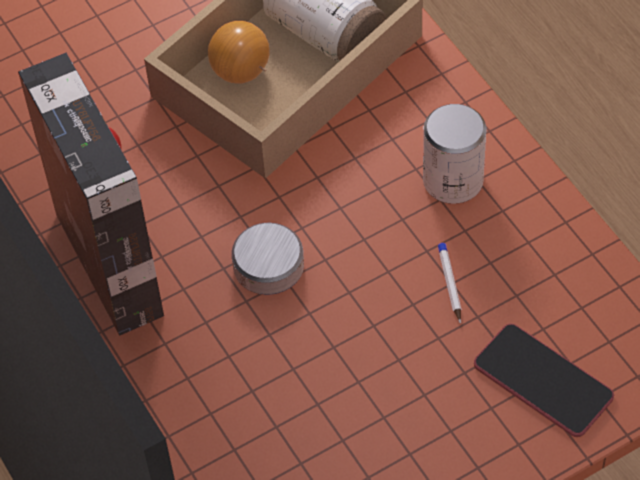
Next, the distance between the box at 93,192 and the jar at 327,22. 0.51 m
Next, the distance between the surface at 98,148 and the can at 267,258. 0.30 m
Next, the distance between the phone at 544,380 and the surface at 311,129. 0.45 m
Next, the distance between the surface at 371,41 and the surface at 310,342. 0.40 m
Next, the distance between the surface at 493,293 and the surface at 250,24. 0.47 m
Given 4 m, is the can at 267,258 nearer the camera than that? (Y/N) Y
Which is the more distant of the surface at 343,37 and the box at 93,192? the surface at 343,37
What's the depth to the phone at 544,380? 2.14 m
